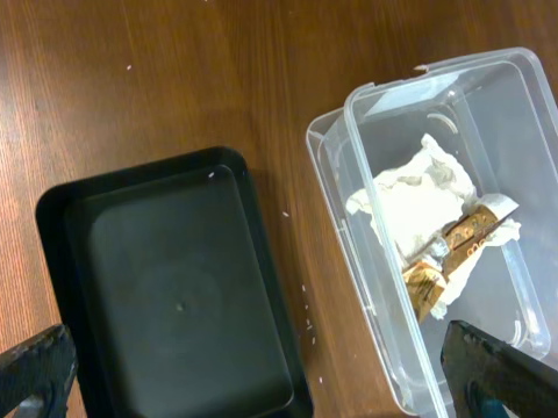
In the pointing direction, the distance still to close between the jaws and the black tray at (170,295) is 21.9 cm.
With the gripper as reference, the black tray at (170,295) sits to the left.
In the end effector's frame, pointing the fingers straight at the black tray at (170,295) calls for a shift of 9.0 cm to the left and 16.2 cm down.
